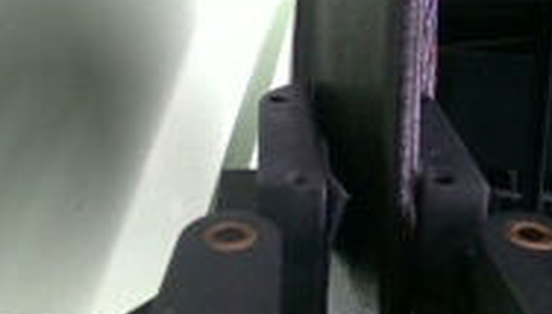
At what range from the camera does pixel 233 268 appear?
68 mm

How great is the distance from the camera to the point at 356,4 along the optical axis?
91 mm

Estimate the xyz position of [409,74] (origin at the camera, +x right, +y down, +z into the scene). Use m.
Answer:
(0.017, -0.010, 0.079)

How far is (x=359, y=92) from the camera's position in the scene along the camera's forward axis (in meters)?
0.09

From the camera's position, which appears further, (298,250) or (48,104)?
(48,104)

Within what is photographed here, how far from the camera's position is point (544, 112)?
5.025 feet

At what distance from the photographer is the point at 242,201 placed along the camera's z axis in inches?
3.47

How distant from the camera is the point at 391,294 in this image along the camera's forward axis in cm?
8.1

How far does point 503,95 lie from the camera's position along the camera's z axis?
1.59 meters

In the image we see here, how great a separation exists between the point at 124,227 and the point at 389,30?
19.6 centimetres

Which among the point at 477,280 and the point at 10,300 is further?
the point at 10,300

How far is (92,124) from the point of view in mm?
233

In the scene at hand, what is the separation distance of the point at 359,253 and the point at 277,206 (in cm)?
1.5

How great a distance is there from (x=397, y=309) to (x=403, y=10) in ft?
0.12

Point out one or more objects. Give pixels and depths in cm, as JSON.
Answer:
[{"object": "plate", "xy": [365, 42], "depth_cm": 8.6}]

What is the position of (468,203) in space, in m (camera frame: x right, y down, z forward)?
(0.023, 0.006, 0.078)

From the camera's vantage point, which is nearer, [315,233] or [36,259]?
[315,233]

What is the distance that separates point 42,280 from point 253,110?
150 mm
